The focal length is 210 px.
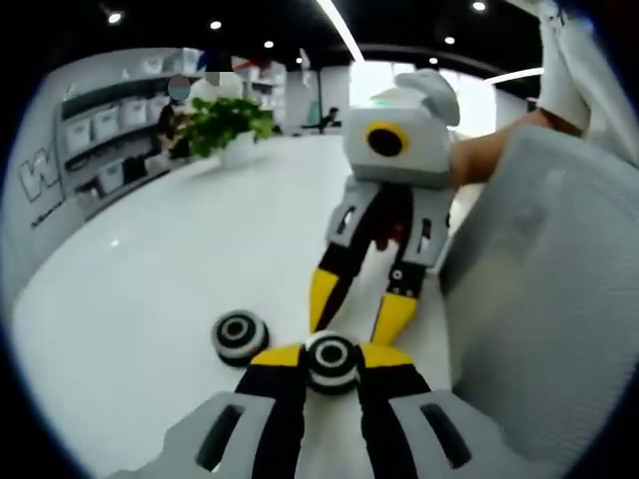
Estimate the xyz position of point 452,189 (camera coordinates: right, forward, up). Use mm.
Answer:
(92, 131, 41)

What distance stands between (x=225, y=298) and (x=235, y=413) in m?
0.15

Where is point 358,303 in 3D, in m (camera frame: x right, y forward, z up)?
(0.028, 0.179, -0.051)

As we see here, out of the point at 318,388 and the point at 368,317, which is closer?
the point at 318,388

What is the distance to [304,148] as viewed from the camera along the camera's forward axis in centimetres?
97.9

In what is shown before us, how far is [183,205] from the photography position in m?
0.41

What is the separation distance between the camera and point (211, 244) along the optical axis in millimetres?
264

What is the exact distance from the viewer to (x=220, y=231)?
29.6cm

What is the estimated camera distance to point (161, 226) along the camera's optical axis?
329mm

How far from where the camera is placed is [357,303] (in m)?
0.18

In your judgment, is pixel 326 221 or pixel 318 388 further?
pixel 326 221

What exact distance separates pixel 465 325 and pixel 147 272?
1.245ft

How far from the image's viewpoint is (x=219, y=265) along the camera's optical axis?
0.739 feet

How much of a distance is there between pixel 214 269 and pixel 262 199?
216 mm

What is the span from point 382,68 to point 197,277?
216.20 inches

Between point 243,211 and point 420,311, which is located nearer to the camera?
point 420,311

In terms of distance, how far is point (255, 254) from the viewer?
242 mm
